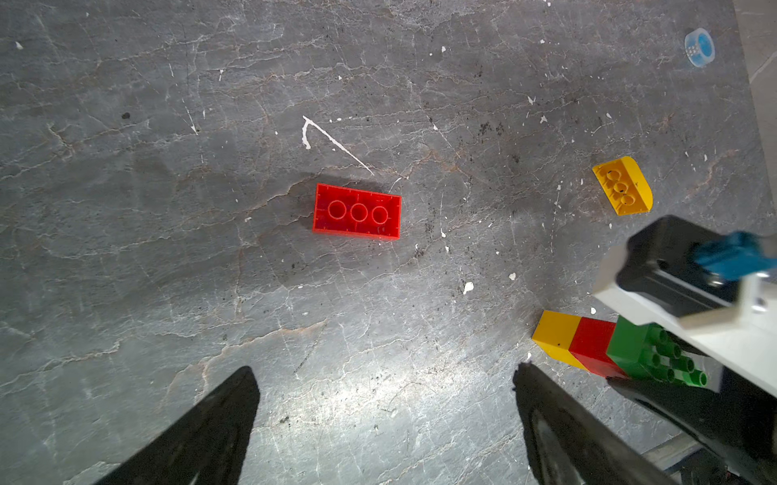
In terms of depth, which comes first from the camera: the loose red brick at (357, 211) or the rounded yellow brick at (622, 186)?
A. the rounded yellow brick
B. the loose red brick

B

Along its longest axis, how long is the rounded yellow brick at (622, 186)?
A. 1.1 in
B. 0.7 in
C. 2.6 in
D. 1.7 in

C

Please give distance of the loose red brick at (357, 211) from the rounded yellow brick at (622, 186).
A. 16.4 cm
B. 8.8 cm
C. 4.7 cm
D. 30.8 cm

D

